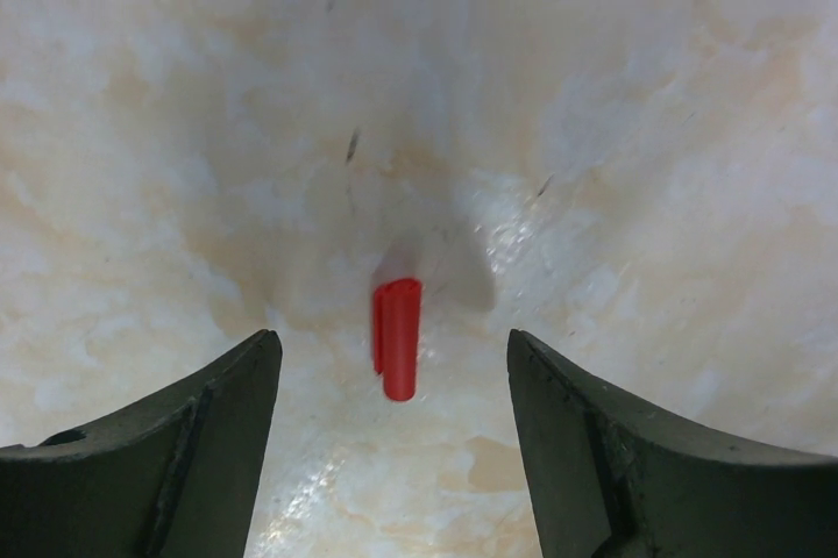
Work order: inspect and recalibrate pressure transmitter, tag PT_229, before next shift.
**Question:** What width must the gripper clear to close on the red cap at (398,305)? [cm]
**Answer:** Approximately 1.5 cm.

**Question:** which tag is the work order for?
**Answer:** The work order is for tag PT_229.

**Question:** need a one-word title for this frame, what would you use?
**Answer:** Gripper

**Question:** How far into the scene is the red cap at (398,305), counting from the camera? [cm]
**Answer:** Estimated at 15.0 cm.

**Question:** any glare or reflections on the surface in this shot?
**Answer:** Yes, there are bright shiny highlights on the surface.

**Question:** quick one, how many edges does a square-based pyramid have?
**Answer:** A square-based pyramid has 8 edges.

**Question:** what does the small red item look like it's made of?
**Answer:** Plastic

